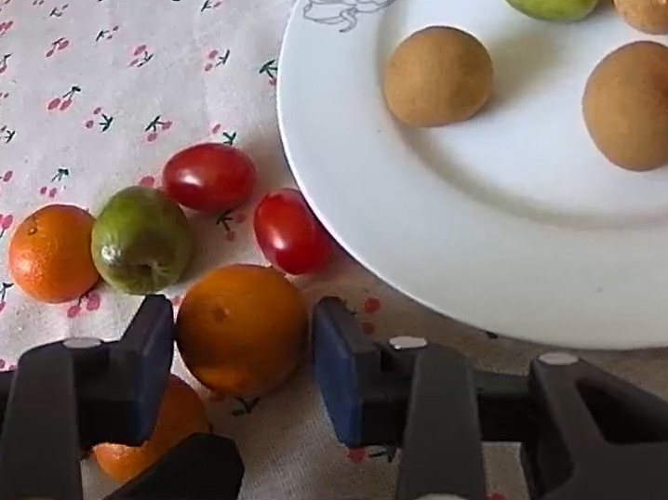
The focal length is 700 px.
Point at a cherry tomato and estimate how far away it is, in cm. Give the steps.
Position in the image: (211, 177)
Edge pixels: (163, 177), (256, 177)
Size in pixels = 256 - 163 = 93 px
Real size ≈ 2.8 cm
Depth = focal length * real size / size in pixels = 700 * 2.8 / 93 = 21.1 cm
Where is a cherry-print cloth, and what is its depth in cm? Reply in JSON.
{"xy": [134, 46], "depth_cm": 29.4}
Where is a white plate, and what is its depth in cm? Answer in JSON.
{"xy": [496, 219], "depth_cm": 15.2}
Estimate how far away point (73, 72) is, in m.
0.309
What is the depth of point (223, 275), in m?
0.145
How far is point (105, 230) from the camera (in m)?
0.194
